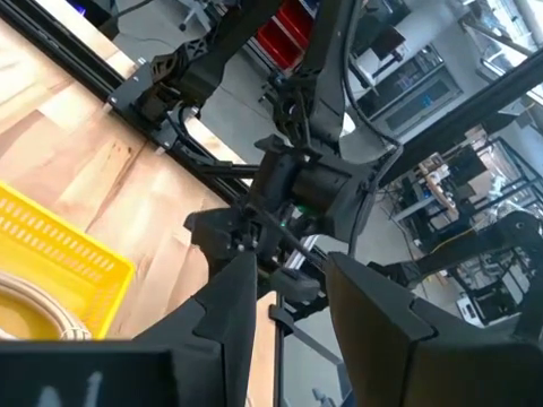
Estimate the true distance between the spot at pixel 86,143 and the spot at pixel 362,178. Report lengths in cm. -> Roughly 39 centimeters
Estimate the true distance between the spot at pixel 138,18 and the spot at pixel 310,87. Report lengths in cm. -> Roughly 308 centimeters
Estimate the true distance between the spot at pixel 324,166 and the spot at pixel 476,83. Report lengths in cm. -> Roughly 539 centimeters
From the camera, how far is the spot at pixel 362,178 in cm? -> Roughly 35 centimeters
